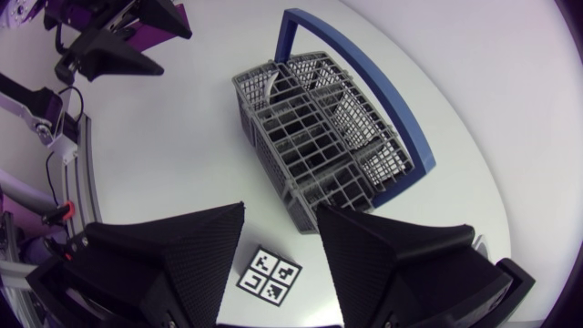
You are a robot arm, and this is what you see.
distance camera to the spot at (450, 127) (metres): 0.414
closer one (the spot at (294, 213), the spot at (355, 76)): spot at (294, 213)
measured depth of the spot at (270, 212) (metres): 0.301
the spot at (161, 128) depth (from camera) (metres): 0.341
less depth (the spot at (317, 179) vs the spot at (281, 238)): spot at (317, 179)
